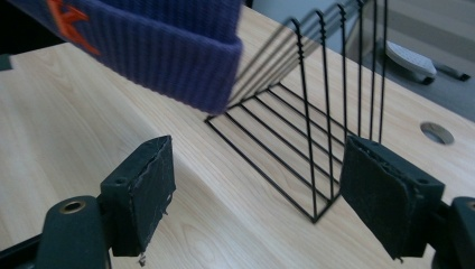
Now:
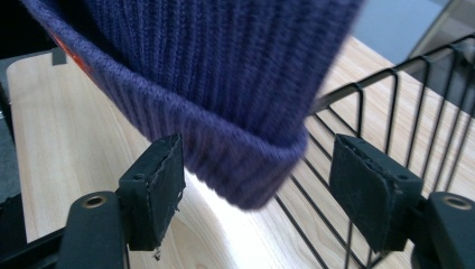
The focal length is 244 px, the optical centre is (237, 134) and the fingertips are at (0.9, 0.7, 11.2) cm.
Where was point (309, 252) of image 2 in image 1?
[283, 198]
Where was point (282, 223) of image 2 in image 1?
[255, 179]
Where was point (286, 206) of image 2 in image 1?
[256, 165]
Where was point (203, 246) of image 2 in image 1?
[185, 208]
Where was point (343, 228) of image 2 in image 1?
[307, 174]
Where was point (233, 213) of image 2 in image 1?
[209, 177]
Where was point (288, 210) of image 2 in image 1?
[259, 167]
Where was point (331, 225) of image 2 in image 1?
[297, 173]
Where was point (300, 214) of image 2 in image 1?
[269, 169]
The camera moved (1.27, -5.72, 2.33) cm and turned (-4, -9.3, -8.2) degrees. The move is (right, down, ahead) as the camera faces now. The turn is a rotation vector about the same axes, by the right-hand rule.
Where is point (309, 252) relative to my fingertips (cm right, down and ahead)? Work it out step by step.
Match in image 1: (283, 198)
Lens distortion: small
With the camera's turn undone = (283, 198) rotated by (4, 9.3, 8.2) degrees = (316, 191)
Shift in y = 191 - 252 = -61 px
Pixels from centre = 191 - 134 = 57 px
Depth = (focal length * move down - pixels from centre * move ahead) / shift = (244 * (-5.72) - 57 * 2.33) / (-61) = (-1395.68 - 132.81) / (-61) = -1528.49 / (-61) = 25.1 cm
Right of the camera ~ 7.5 cm
Down from the camera ~ 12.3 cm
Offset = (right, down, depth) - fingertips = (7.5, 12.3, 25.1) - (0.9, 0.7, 11.2) = (6.6, 11.6, 13.9) cm
Between the fingers? no
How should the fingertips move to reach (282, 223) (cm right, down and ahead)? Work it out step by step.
Match in image 1: (255, 179)
Lens distortion: small
With the camera's turn undone = (255, 179) rotated by (4, 9.3, 8.2) degrees = (290, 167)
Shift in y = 167 - 223 = -56 px
Pixels from centre = 167 - 134 = 33 px
Depth = (focal length * move down - pixels from centre * move ahead) / shift = (244 * (-5.72) - 33 * 2.33) / (-56) = (-1395.68 - 76.89) / (-56) = -1472.57 / (-56) = 26.3 cm
Right of the camera = (x - centre x) * depth / focal length = (282 - 237) * 26.3 / 244 = 4.9 cm
Down from the camera = (y - centre y) * depth / focal length = (223 - 134) * 26.3 / 244 = 9.6 cm
Offset = (right, down, depth) - fingertips = (4.9, 9.6, 26.3) - (0.9, 0.7, 11.2) = (4.0, 8.9, 15.1) cm
Between the fingers? no
